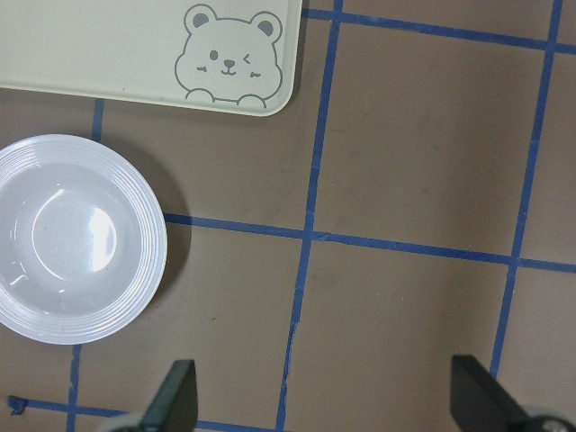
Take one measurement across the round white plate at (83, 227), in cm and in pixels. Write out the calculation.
Physical size: about 21.7 cm
Edges: (83, 139), (83, 342)
Size in pixels = 342 - 139 = 203 px
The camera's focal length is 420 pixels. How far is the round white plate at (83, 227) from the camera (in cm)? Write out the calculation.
Depth = focal length * physical size / size in pixels = 420 * 21.7 / 203 = 44.9 cm
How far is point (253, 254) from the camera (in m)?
0.473
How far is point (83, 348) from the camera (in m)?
0.484
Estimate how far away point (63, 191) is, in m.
0.454
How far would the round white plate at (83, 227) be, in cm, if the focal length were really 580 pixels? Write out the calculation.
Depth = focal length * physical size / size in pixels = 580 * 21.7 / 203 = 62.0 cm
